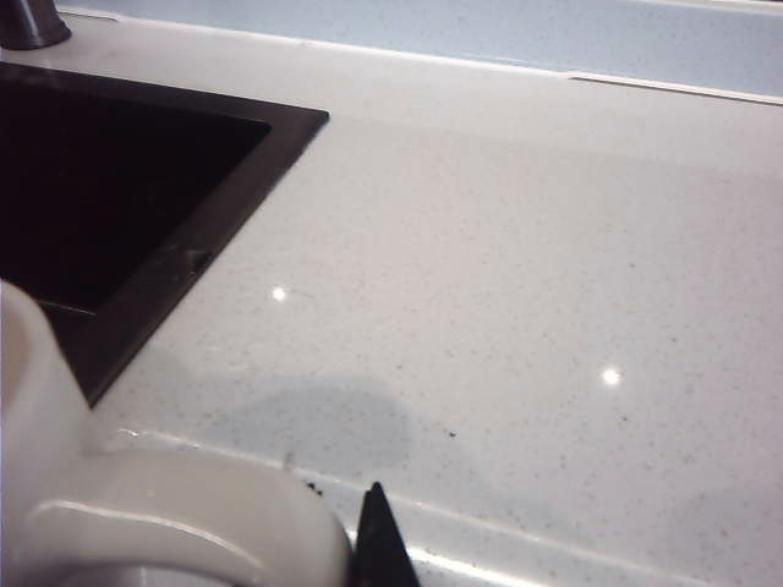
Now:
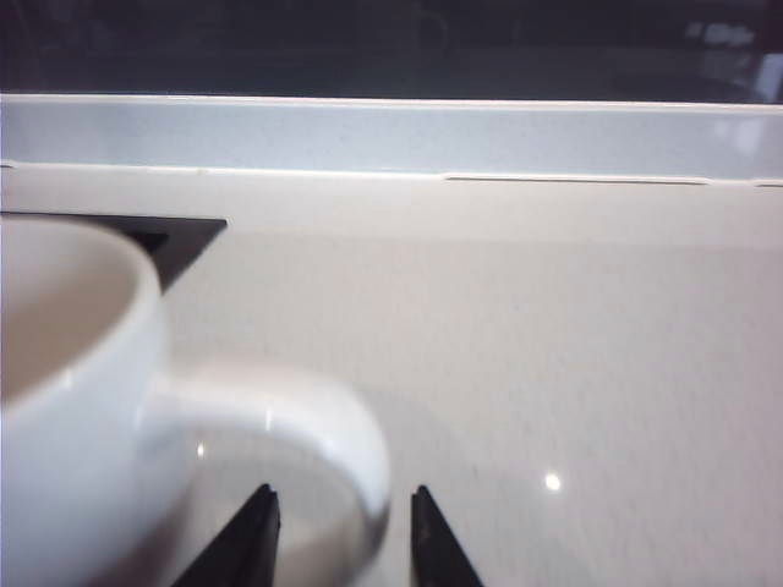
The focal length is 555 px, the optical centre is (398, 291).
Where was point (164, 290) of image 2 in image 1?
[263, 197]
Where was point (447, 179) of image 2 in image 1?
[572, 79]
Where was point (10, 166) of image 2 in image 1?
[115, 20]
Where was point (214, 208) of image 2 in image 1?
[317, 95]
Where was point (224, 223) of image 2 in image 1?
[326, 115]
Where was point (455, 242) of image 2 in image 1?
[571, 168]
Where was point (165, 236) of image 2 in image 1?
[266, 127]
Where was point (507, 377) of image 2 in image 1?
[608, 350]
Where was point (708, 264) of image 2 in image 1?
out of view
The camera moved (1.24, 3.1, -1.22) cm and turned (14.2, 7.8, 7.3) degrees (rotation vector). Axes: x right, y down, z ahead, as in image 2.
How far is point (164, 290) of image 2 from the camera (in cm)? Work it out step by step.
Match in image 1: (263, 197)
Lens distortion: small
Corrected for the turn = (263, 197) rotated by (-14.2, -7.8, -7.3) degrees = (178, 358)
Shift in y = 358 - 290 = 68 px
Pixels from centre = 358 - 291 = 67 px
Depth = (focal length * move down - pixels from centre * move ahead) / shift = (555 * 3.1 - 67 * (-1.22)) / 68 = (1720.5 - (-81.74)) / 68 = 1802.24 / 68 = 26.5 cm
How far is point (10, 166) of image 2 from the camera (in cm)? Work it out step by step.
Match in image 1: (115, 20)
Lens distortion: small
Corrected for the turn = (115, 20) rotated by (-14.2, -7.8, -7.3) degrees = (15, 201)
Shift in y = 201 - 166 = 35 px
Pixels from centre = 201 - 291 = -90 px
Depth = (focal length * move down - pixels from centre * move ahead) / shift = (555 * 3.1 - (-90) * (-1.22)) / 35 = (1720.5 - 109.8) / 35 = 1610.7 / 35 = 46.0 cm
